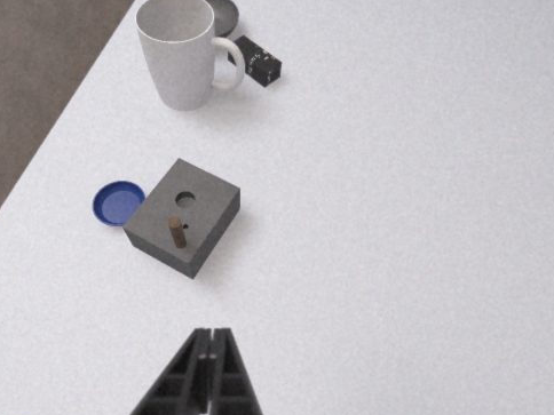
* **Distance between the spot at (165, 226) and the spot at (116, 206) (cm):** 9 centimetres
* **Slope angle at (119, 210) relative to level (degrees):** 0°
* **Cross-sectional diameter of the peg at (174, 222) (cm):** 1 centimetre
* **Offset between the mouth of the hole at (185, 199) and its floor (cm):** 1 centimetre
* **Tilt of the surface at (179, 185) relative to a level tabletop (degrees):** 1°
